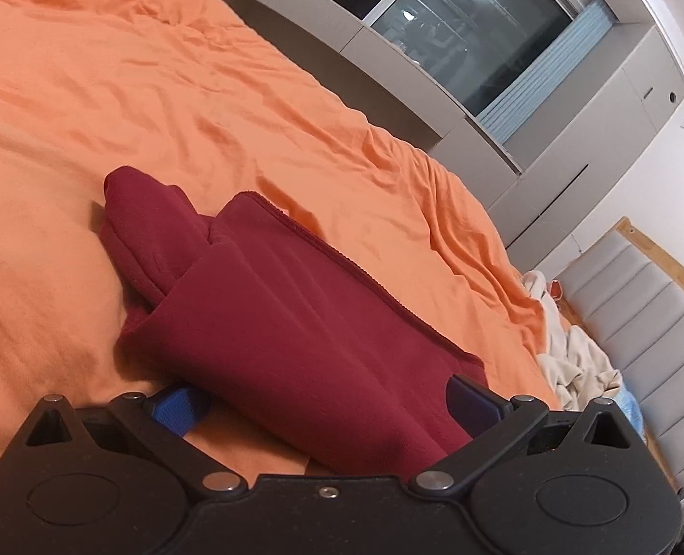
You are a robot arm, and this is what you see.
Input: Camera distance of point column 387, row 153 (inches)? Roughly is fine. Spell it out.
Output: Thirty-five inches.
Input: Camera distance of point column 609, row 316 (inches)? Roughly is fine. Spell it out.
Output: Forty-six inches.
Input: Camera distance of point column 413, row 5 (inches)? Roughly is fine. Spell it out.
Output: Seventy-nine inches.
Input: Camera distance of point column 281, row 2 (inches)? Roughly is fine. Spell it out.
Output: Fifty-three inches.
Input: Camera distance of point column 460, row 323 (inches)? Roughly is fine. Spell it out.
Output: Twenty-three inches.
